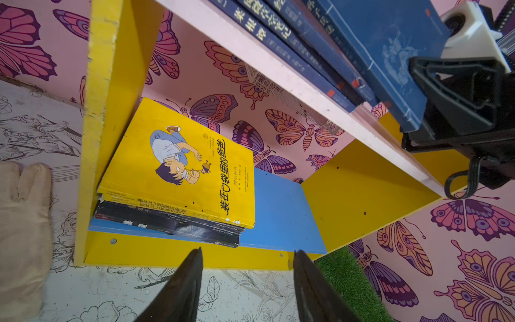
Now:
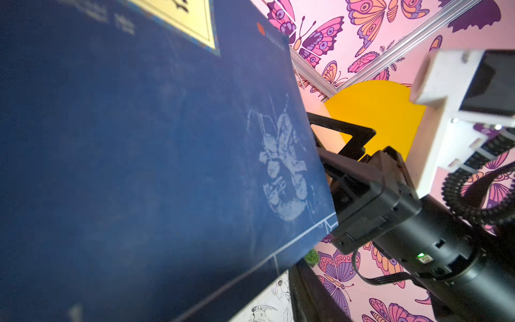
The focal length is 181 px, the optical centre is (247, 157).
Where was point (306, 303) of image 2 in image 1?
on the gripper
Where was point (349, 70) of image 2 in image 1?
hidden
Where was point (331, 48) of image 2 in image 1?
hidden
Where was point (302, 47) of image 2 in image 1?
hidden
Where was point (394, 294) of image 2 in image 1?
out of view
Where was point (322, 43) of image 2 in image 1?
hidden
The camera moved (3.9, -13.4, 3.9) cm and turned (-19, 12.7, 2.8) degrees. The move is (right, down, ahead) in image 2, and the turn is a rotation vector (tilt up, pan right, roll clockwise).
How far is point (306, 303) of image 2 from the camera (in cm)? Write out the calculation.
Same point in image 1: it moves with the camera, so can't triangulate
Depth ≈ 6.7 cm
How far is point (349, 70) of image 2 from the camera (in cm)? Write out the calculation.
Same point in image 1: hidden, so can't triangulate
Depth ≈ 64.9 cm
